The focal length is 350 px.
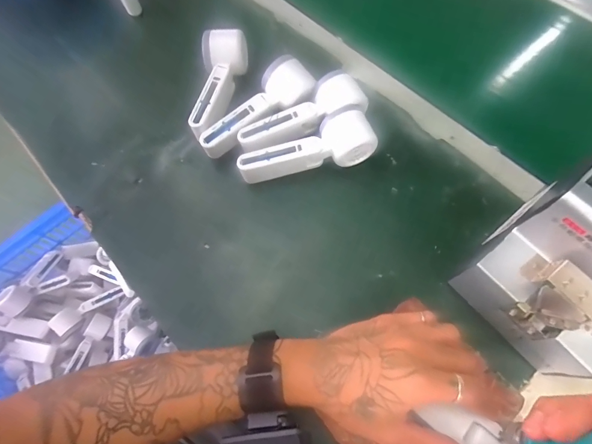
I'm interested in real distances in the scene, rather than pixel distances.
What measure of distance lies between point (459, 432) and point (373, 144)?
29.8 centimetres

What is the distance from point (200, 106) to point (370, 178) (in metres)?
0.229

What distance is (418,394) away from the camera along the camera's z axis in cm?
25.6

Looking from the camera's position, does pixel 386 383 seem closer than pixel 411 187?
Yes

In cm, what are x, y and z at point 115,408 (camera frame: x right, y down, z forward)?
(-14.3, 14.7, 27.4)

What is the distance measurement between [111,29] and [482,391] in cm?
70.2

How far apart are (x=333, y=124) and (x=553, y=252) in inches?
9.90

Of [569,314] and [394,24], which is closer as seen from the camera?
[569,314]

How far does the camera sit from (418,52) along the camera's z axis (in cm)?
135.3

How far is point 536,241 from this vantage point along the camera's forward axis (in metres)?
0.313

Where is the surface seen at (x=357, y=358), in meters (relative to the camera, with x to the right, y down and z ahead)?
(0.049, 0.109, 0.277)

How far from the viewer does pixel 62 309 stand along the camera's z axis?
2.471ft

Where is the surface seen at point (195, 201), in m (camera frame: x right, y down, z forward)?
(-0.124, -0.025, 0.429)

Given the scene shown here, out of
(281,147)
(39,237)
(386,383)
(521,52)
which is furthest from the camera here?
(521,52)

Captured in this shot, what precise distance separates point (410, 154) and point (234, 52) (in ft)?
0.885

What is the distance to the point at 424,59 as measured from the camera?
4.461 feet

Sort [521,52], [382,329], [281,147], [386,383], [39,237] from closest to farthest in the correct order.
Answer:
[386,383] < [382,329] < [281,147] < [39,237] < [521,52]

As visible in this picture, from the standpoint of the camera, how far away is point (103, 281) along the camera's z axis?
0.820m

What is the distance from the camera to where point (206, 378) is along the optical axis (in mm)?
287

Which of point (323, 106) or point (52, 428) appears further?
point (323, 106)

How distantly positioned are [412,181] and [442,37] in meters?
1.162

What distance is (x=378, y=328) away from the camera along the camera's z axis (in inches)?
11.77

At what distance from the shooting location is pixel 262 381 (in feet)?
0.921
